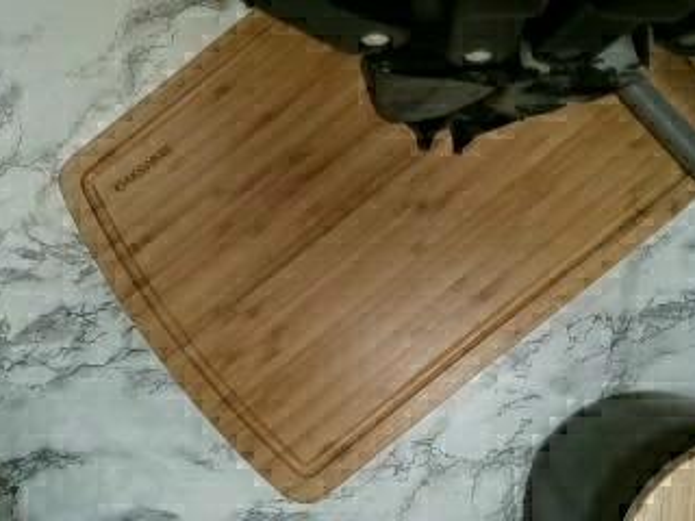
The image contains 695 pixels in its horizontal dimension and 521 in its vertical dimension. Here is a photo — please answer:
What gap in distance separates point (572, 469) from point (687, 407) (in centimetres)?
7.6

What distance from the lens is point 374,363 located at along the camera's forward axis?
1.477 feet

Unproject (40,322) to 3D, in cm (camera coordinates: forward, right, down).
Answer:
(47.8, -22.2, 4.5)

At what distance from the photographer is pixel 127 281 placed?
46.6cm

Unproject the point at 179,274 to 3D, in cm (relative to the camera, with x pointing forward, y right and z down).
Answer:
(46.1, -11.7, 1.0)

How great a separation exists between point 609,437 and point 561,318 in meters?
0.090

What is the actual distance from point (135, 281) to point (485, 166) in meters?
0.254

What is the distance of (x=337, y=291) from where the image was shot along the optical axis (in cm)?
45.4

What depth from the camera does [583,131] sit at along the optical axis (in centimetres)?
45.4

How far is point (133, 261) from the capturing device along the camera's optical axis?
46.5 cm

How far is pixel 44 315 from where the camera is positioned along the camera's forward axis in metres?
0.478

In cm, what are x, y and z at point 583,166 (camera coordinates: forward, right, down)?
(45.1, 15.6, -6.3)

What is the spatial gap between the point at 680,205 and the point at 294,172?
255 mm

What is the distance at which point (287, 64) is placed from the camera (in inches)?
18.55

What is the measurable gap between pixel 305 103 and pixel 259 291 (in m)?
0.136

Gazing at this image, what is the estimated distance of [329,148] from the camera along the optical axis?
462 millimetres

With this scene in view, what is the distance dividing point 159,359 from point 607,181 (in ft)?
1.070

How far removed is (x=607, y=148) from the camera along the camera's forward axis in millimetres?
452
